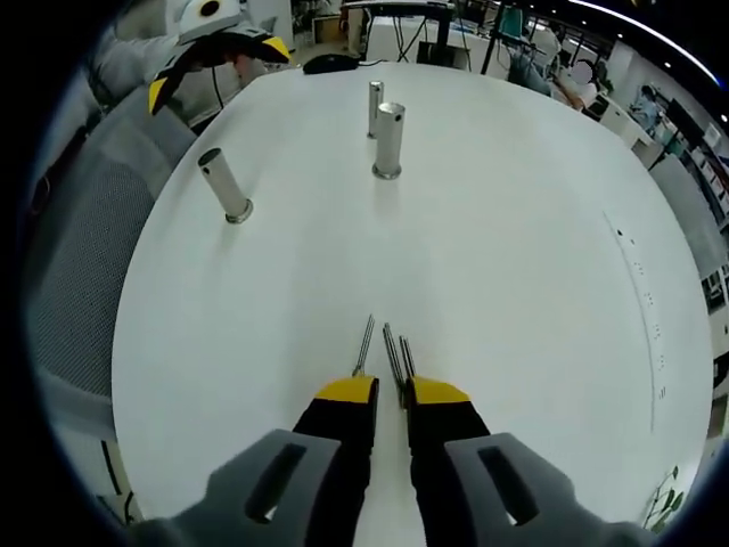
Tell me the distance from the viewpoint to the cotter pins at x=392, y=352. Use cm. A rough figure will do. Don't use digits.
fourteen centimetres

Does the surface at x=335, y=400 lie farther from the camera than the surface at x=251, y=251?
no

Of the two, the surface at x=477, y=239 and the surface at x=473, y=305, which is closest to the camera?
the surface at x=473, y=305

distance from camera to the surface at x=328, y=238 in cm? A rough figure will do. Don't use digits.
seventeen centimetres

How far from the cotter pins at x=392, y=352 is the surface at x=251, y=251 in cm? A rough figure will do. Don't use digits.
twelve centimetres

Estimate the distance that separates the surface at x=335, y=400 and the surface at x=473, y=305. Use cm. A rough figure will do. Don't use digits.
eleven centimetres

What distance separates the surface at x=535, y=310 from the camera in cm? A rough figure will do. Don't use digits.
fifteen centimetres

